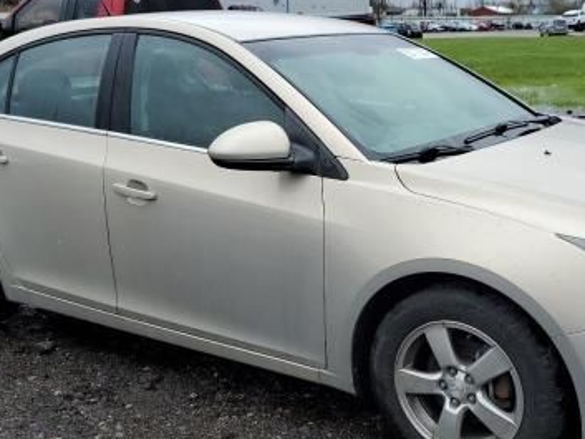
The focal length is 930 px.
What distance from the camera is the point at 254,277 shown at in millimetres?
3717

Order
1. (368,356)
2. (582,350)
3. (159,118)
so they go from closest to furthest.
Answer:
1. (582,350)
2. (368,356)
3. (159,118)

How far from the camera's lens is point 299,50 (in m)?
4.15

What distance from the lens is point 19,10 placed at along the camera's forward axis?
1400cm

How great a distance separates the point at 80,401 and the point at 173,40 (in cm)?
167

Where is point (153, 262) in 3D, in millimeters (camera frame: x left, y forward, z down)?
(596, 4070, 187)

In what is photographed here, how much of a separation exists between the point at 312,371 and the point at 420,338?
540 millimetres

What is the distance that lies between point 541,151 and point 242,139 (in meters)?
1.24

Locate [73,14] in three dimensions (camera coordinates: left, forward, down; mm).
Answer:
(2987, 13249, -2817)

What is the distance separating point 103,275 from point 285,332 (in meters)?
1.06

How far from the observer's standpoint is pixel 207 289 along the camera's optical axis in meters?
3.89

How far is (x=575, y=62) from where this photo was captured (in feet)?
97.4

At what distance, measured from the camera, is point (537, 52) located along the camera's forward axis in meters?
38.2

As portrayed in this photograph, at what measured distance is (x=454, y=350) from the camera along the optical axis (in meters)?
3.24

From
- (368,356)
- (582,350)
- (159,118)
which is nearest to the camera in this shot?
(582,350)

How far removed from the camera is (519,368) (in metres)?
3.05

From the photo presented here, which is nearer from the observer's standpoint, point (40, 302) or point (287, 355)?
point (287, 355)

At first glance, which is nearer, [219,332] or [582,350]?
[582,350]

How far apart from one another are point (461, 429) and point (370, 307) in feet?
1.82

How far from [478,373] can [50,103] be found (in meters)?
2.59

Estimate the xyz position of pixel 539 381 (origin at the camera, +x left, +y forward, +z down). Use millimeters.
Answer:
(-818, 3010, 539)

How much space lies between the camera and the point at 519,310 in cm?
306

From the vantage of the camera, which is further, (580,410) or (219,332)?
(219,332)
